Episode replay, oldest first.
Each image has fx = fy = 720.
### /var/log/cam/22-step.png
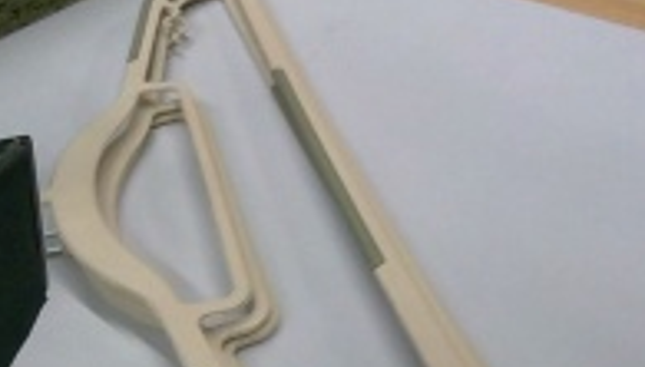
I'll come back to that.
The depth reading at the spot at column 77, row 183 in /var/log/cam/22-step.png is 13 in.
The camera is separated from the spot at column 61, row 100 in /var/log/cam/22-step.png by 16 in.
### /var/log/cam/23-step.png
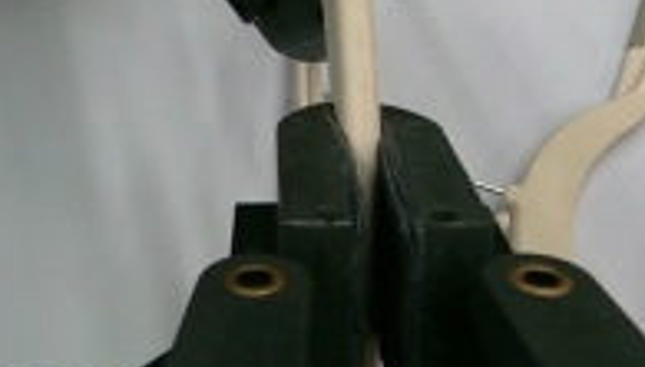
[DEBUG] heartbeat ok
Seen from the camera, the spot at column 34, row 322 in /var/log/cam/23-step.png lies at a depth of 9 in.
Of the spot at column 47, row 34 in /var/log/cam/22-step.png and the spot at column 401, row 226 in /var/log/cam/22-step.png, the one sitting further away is the spot at column 47, row 34 in /var/log/cam/22-step.png.
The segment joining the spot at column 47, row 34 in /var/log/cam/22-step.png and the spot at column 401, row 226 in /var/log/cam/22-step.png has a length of 11 in.
